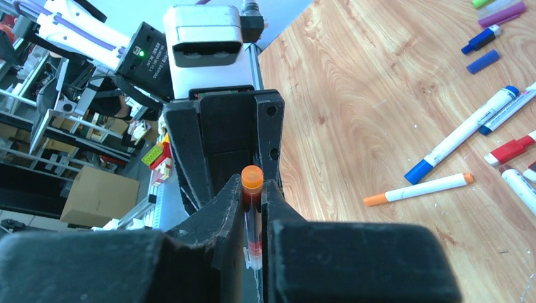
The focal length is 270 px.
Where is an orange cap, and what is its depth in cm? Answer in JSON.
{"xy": [378, 199], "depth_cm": 34.8}
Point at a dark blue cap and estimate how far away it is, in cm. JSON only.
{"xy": [423, 167], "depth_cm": 31.7}
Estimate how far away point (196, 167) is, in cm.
18.8
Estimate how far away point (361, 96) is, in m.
0.44
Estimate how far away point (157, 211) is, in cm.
85.0
